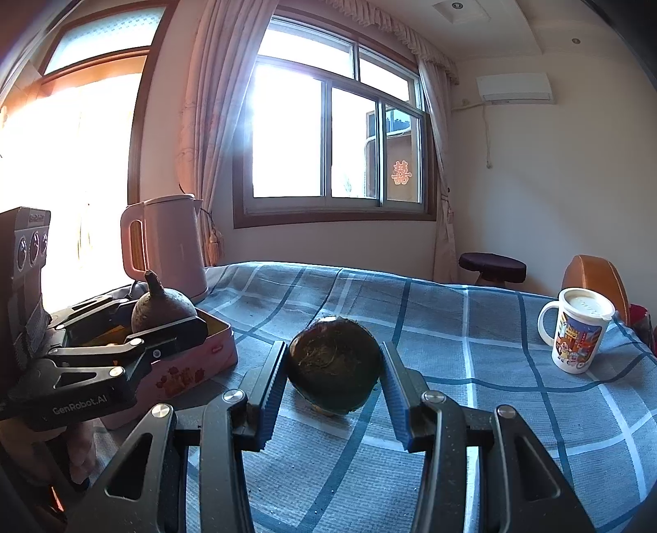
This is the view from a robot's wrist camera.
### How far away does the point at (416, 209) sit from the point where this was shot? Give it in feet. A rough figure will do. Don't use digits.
seven feet

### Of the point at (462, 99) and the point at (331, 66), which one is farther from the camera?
the point at (462, 99)

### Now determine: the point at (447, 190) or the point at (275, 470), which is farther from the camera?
the point at (447, 190)

